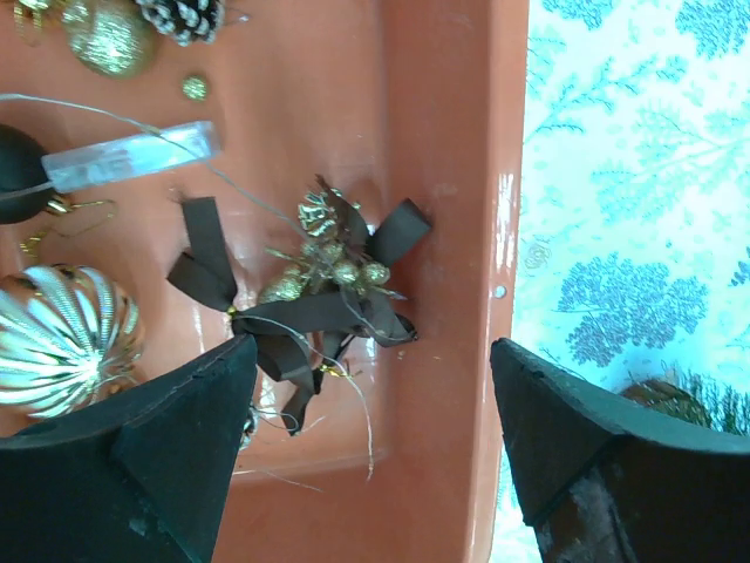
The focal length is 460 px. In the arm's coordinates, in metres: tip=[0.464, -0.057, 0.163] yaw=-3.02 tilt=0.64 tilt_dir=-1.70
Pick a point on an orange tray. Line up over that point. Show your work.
Orange tray: at (391, 99)
Where the gripper would land: (342, 286)
Gap right in the picture ≈ 0.035 m
Gap up in the picture ≈ 0.094 m
Picture right, in the arm's axes = (cos(yaw), sin(yaw)) = (cos(-3.02), sin(-3.02)) = (-0.993, -0.121)
Picture up, in the arm's axes = (-sin(yaw), cos(yaw)) = (0.121, -0.993)
Move = gap right * picture right + gap up * picture up = 0.035 * (-0.993, -0.121) + 0.094 * (0.121, -0.993) = (-0.023, -0.098) m
Goal = tip + move = (0.464, -0.057) + (-0.023, -0.098) = (0.441, -0.155) m
Length of the move = sqrt((-0.023)^2 + (-0.098)^2) = 0.101 m
Already lined up (within 0.02 m)? 0.101 >= 0.02, so no
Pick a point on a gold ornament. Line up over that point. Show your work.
Gold ornament: at (110, 38)
Where the gripper would land: (342, 286)
Gap right in the picture ≈ -0.103 m
Gap up in the picture ≈ 0.113 m
Picture right, in the arm's axes = (cos(yaw), sin(yaw)) = (cos(-3.02), sin(-3.02)) = (-0.993, -0.121)
Picture up, in the arm's axes = (-sin(yaw), cos(yaw)) = (0.121, -0.993)
Move = gap right * picture right + gap up * picture up = -0.103 * (-0.993, -0.121) + 0.113 * (0.121, -0.993) = (0.116, -0.100) m
Goal = tip + move = (0.464, -0.057) + (0.116, -0.100) = (0.580, -0.157) m
Length of the move = sqrt(0.116^2 + (-0.100)^2) = 0.153 m
Already lined up (within 0.02 m)? 0.153 >= 0.02, so no
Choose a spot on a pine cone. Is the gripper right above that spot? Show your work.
Pine cone: at (185, 20)
Where the gripper would land: (342, 286)
Gap right in the picture ≈ -0.070 m
Gap up in the picture ≈ 0.122 m
Picture right, in the arm's axes = (cos(yaw), sin(yaw)) = (cos(-3.02), sin(-3.02)) = (-0.993, -0.121)
Picture up, in the arm's axes = (-sin(yaw), cos(yaw)) = (0.121, -0.993)
Move = gap right * picture right + gap up * picture up = -0.070 * (-0.993, -0.121) + 0.122 * (0.121, -0.993) = (0.084, -0.113) m
Goal = tip + move = (0.464, -0.057) + (0.084, -0.113) = (0.548, -0.170) m
Length of the move = sqrt(0.084^2 + (-0.113)^2) = 0.141 m
Lined up (within 0.02 m)? 0.141 >= 0.02, so no
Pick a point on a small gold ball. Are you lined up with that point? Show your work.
Small gold ball: at (193, 85)
Where the gripper would land: (342, 286)
Gap right in the picture ≈ -0.072 m
Gap up in the picture ≈ 0.097 m
Picture right, in the arm's axes = (cos(yaw), sin(yaw)) = (cos(-3.02), sin(-3.02)) = (-0.993, -0.121)
Picture up, in the arm's axes = (-sin(yaw), cos(yaw)) = (0.121, -0.993)
Move = gap right * picture right + gap up * picture up = -0.072 * (-0.993, -0.121) + 0.097 * (0.121, -0.993) = (0.083, -0.088) m
Goal = tip + move = (0.464, -0.057) + (0.083, -0.088) = (0.547, -0.145) m
Length of the move = sqrt(0.083^2 + (-0.088)^2) = 0.121 m
Lined up (within 0.02 m)? 0.121 >= 0.02, so no
